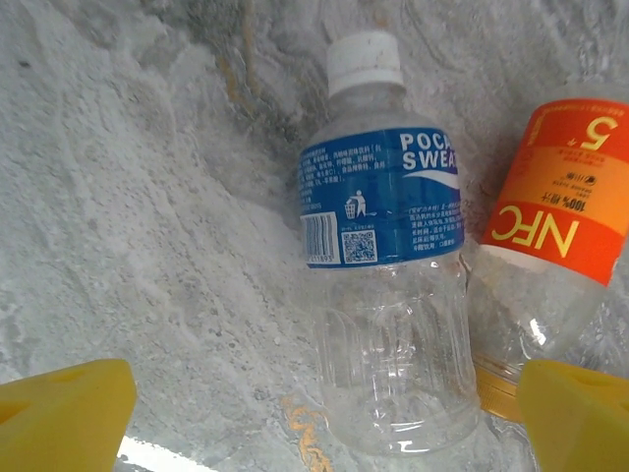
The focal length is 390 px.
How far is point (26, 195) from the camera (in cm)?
15.2
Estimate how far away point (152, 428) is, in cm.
16.6
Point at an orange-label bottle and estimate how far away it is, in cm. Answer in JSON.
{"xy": [560, 213], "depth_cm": 16.7}
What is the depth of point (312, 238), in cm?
14.7
